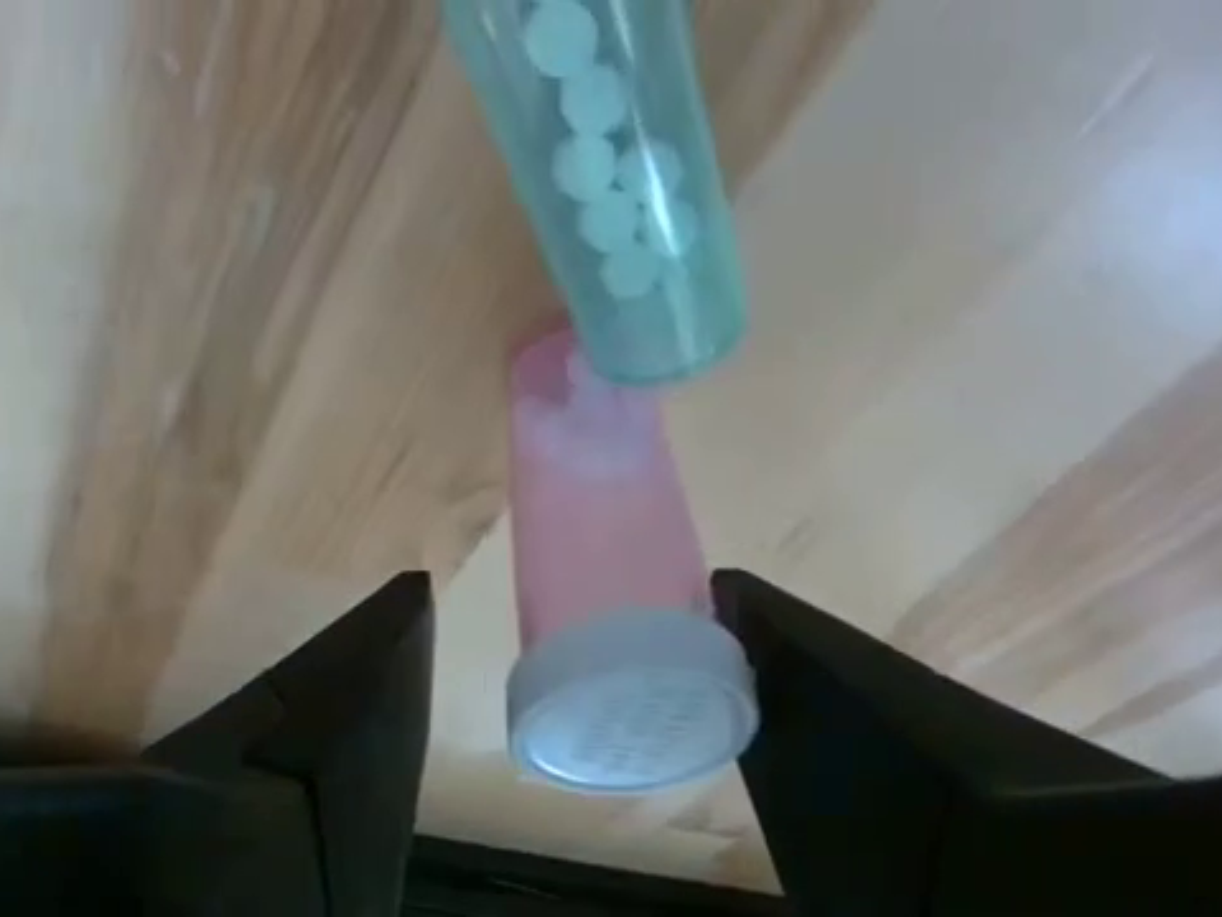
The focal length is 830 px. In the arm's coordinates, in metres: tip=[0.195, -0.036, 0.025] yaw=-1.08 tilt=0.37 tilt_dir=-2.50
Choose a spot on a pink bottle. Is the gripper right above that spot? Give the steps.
Pink bottle: at (602, 551)
Going straight down, the gripper lands at: (570, 610)
Gap right in the image ~ 0.002 m
Gap up in the image ~ 0.018 m
Image right, in the arm's axes = (cos(yaw), sin(yaw)) = (cos(-1.08), sin(-1.08)) = (0.471, -0.882)
Image up, in the arm's axes = (-sin(yaw), cos(yaw)) = (0.882, 0.471)
Move = gap right * image right + gap up * image up = 0.002 * (0.471, -0.882) + 0.018 * (0.882, 0.471) = (0.017, 0.007) m
New position = tip + move = (0.195, -0.036) + (0.017, 0.007) = (0.212, -0.029) m
Distance to move = sqrt(0.017**2 + 0.007**2) = 0.018 m
Lined up (within 0.02 m)? 0.018 < 0.02, so yes
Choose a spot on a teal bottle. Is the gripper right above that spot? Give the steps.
Teal bottle: at (594, 177)
Going straight down, the gripper lands at: (570, 610)
Gap right in the image ~ 0.002 m
Gap up in the image ~ 0.052 m
Image right, in the arm's axes = (cos(yaw), sin(yaw)) = (cos(-1.08), sin(-1.08)) = (0.471, -0.882)
Image up, in the arm's axes = (-sin(yaw), cos(yaw)) = (0.882, 0.471)
Move = gap right * image right + gap up * image up = 0.002 * (0.471, -0.882) + 0.052 * (0.882, 0.471) = (0.047, 0.023) m
New position = tip + move = (0.195, -0.036) + (0.047, 0.023) = (0.242, -0.013) m
Distance to move = sqrt(0.047**2 + 0.023**2) = 0.052 m
Lined up (within 0.02 m)? 0.052 >= 0.02, so no
